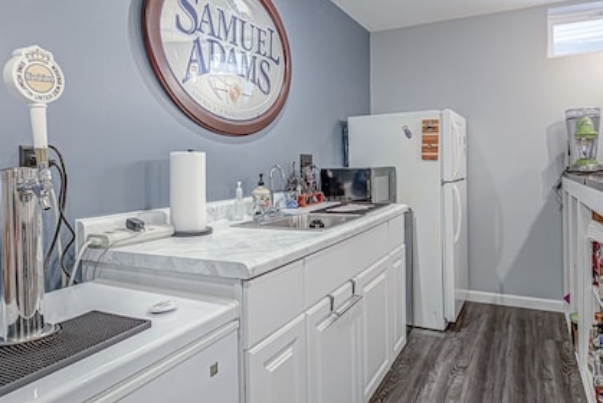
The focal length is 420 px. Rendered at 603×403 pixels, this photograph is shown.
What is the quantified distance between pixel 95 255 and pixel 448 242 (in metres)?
2.31

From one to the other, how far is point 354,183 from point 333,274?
121 cm

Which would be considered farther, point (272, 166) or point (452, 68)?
point (452, 68)

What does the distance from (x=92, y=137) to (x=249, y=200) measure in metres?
0.85

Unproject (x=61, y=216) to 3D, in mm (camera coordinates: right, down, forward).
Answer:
(-737, 41, 1344)

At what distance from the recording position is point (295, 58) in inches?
104

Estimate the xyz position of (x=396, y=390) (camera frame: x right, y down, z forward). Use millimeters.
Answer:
(502, 984, 2290)

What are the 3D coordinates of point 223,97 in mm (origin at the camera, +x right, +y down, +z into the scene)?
(-371, -506, 2019)

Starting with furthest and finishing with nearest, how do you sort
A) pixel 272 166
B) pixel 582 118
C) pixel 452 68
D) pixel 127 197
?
pixel 452 68
pixel 582 118
pixel 272 166
pixel 127 197

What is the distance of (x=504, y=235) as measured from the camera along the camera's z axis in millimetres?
3489

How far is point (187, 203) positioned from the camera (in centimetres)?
163

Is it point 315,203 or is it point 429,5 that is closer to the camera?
point 315,203

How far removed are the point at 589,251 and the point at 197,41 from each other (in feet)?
7.09

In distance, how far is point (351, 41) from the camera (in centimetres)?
349

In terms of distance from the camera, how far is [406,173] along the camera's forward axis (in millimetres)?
3004

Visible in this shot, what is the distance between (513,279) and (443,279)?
0.90m

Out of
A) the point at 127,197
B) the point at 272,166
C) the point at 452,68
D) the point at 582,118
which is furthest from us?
the point at 452,68

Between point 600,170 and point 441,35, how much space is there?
5.51 ft

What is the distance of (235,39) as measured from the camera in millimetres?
2064

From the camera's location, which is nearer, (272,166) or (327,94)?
(272,166)

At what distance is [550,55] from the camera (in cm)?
322

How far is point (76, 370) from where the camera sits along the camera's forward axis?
2.58 ft

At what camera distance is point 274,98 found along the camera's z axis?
237cm
